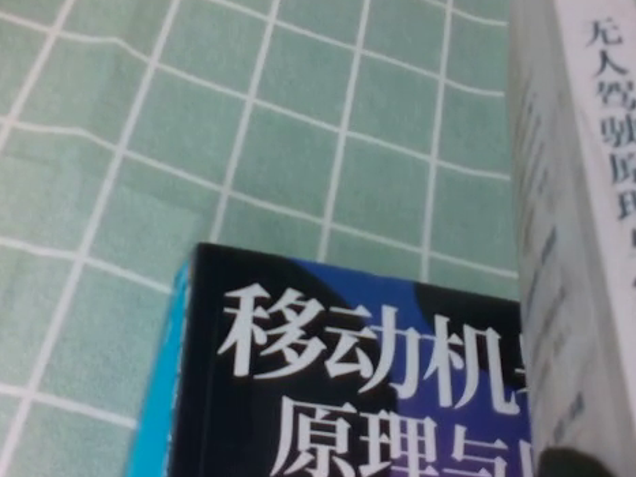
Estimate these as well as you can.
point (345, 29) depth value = 387mm.
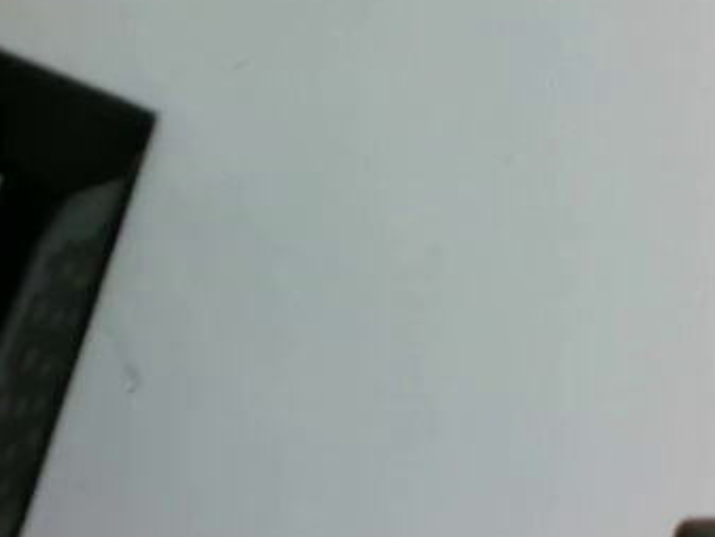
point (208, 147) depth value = 420mm.
